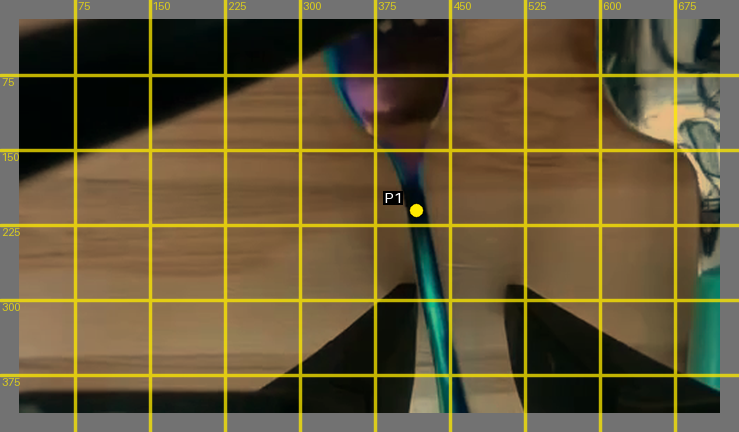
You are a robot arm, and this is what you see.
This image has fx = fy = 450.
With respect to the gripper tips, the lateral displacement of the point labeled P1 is 0.4 inches left.
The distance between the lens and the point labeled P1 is 3.8 inches.
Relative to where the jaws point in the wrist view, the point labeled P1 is 1.0 inches up.
